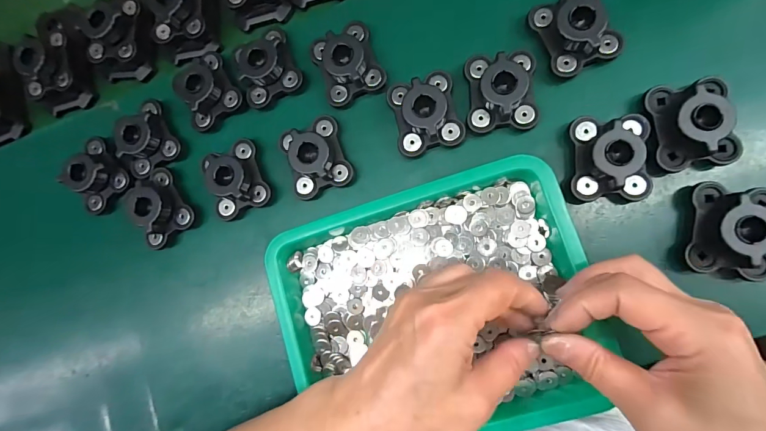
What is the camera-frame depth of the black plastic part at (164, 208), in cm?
30.4
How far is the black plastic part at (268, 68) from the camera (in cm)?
29.8
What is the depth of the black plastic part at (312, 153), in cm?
28.9
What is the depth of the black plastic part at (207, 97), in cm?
30.5
